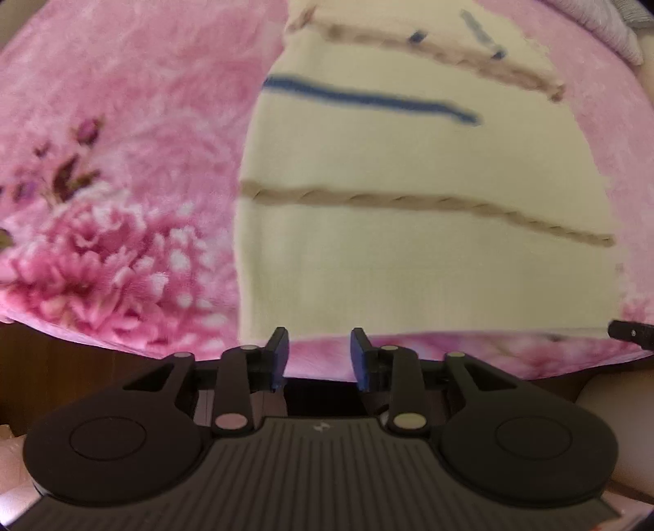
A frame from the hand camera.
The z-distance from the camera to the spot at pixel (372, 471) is 4.6 cm.
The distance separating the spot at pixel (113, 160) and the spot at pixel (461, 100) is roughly 36.4 cm.
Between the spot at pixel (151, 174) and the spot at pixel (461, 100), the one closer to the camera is the spot at pixel (151, 174).
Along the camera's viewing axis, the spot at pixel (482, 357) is 22.2 cm out.
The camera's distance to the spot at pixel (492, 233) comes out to 23.0 cm.
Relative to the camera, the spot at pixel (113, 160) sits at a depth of 22.9 cm.
